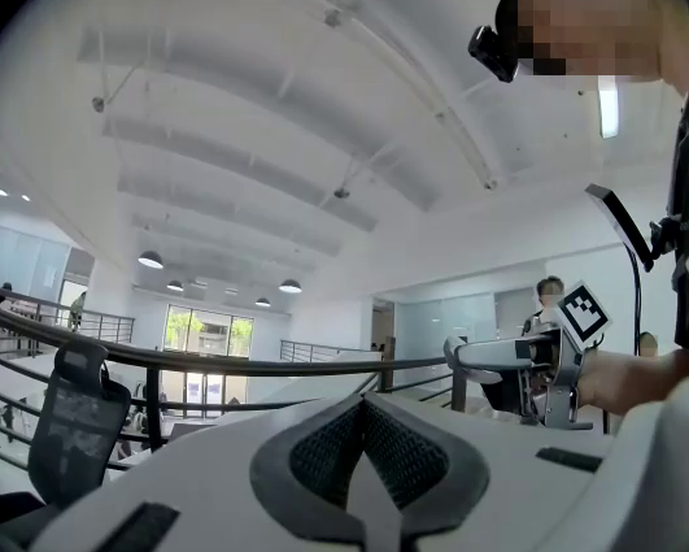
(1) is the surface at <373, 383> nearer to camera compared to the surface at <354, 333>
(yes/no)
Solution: yes
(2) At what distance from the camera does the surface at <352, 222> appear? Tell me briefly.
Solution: 4.40 metres, roughly.
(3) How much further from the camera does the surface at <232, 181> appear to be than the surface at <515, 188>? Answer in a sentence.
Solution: The gap is 1.23 metres.
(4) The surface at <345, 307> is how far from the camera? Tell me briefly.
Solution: Roughly 5.27 metres from the viewpoint.
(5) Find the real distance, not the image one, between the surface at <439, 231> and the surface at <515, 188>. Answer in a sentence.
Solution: It's about 1.50 metres.
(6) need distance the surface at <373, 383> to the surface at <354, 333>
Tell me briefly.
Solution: Estimated: 1.65 metres.
